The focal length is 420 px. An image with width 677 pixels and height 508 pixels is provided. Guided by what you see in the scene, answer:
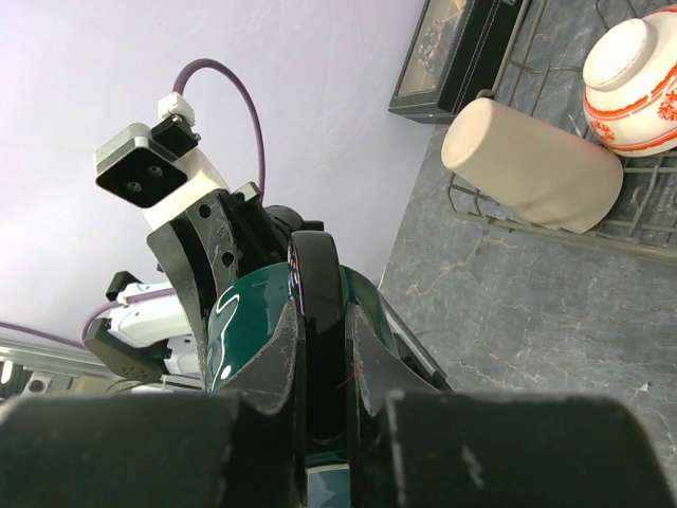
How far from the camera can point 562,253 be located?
395 millimetres

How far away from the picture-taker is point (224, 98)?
2.492ft

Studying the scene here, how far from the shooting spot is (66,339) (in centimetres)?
81.3

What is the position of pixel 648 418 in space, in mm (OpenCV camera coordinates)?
(216, 113, 283)

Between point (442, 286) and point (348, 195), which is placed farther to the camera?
point (348, 195)

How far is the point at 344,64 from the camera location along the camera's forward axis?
0.78 m

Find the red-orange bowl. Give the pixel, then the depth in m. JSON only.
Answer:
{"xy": [635, 74], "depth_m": 0.288}

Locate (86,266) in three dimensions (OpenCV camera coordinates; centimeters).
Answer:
(-48.1, 2.2, 78.7)

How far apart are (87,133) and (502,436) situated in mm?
866

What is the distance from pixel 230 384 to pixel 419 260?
0.62 metres

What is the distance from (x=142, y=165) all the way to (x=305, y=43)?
61.6cm

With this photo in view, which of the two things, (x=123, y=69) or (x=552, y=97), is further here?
(x=123, y=69)

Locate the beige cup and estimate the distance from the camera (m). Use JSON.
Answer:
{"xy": [529, 165], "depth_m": 0.316}

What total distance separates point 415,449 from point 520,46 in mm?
653

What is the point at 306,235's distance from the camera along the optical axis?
14.4 centimetres

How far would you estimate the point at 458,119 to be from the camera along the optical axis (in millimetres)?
348

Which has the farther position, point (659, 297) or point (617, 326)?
point (617, 326)

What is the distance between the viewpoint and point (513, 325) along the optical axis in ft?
1.43

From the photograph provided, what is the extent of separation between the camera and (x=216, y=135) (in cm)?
77.3
